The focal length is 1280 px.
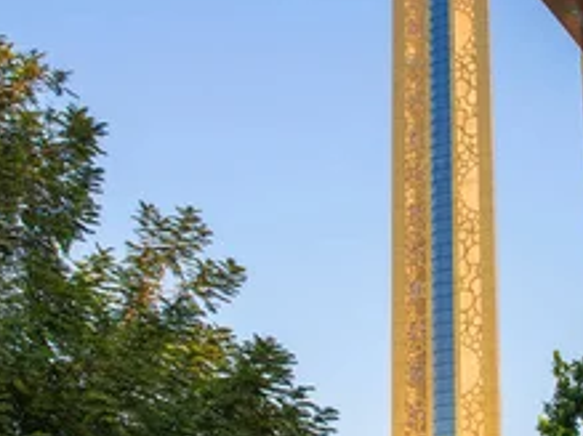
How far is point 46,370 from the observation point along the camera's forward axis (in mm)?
17215

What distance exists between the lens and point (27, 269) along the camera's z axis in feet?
61.7

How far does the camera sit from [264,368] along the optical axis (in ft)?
65.2

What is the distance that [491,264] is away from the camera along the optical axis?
5366 centimetres

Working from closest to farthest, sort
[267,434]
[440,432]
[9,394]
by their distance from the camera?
[9,394] → [267,434] → [440,432]

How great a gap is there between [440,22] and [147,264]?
38612 millimetres

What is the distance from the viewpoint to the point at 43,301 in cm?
1804

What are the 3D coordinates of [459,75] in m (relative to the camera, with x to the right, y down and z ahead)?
(7.39, -6.28, 55.80)

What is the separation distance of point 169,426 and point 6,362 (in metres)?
2.42

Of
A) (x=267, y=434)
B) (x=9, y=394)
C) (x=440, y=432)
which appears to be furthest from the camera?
(x=440, y=432)

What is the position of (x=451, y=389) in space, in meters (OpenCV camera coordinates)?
(6.60, 7.10, 52.34)

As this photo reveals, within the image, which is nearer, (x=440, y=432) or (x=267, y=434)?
(x=267, y=434)

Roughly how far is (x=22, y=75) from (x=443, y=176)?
116ft

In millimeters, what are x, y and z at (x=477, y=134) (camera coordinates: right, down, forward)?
(8111, -3659, 55076)

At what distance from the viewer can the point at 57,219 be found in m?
20.4

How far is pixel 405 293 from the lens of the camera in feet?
180

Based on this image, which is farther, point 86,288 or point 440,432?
point 440,432

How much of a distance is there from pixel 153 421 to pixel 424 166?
39278 millimetres

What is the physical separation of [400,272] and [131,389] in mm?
38381

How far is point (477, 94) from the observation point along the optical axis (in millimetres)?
55485

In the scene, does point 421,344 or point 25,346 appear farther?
point 421,344

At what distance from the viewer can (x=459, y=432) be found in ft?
169

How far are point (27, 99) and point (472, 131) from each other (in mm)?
35859
